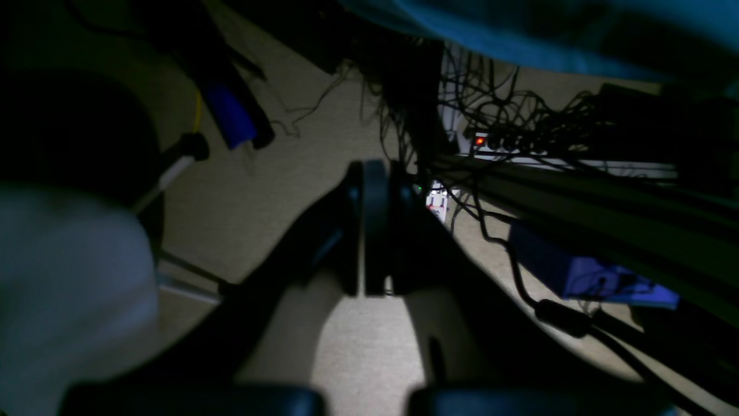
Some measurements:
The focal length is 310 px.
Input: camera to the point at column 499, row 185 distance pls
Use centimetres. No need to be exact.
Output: Estimated at 41 cm.
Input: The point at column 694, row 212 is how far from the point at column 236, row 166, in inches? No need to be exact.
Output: Approximately 38 in.
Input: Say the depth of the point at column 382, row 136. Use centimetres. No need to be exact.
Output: Around 90 cm.
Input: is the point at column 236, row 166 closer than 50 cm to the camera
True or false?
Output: False.
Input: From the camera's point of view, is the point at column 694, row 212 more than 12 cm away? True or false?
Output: True.
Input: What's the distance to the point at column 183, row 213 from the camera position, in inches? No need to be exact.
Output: Roughly 37 in.
